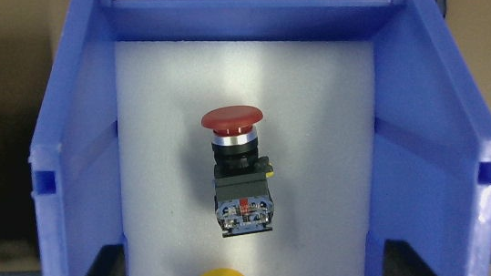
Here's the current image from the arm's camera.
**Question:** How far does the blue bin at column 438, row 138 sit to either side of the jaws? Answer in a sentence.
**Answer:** It's 9.8 cm right.

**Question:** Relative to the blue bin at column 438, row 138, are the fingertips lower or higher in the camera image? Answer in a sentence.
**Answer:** In the camera image, the fingertips appear lower than the blue bin at column 438, row 138.

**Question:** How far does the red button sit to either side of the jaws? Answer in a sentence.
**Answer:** It's 0.6 cm left.

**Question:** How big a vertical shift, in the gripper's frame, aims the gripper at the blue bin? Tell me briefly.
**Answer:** Estimate: 3.2 cm up.

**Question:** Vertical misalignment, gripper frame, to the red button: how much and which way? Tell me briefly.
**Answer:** Looks like 3.5 cm up.

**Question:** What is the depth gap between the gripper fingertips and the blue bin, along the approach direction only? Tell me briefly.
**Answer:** 5.7 cm forward.

